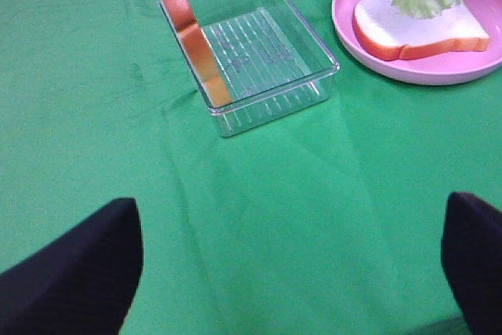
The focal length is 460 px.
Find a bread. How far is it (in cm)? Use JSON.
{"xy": [390, 34], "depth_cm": 50.0}
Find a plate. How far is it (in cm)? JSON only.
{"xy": [493, 6], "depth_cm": 54.0}
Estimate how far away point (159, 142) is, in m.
0.445
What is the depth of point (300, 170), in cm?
41.9
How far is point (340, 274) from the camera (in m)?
0.357
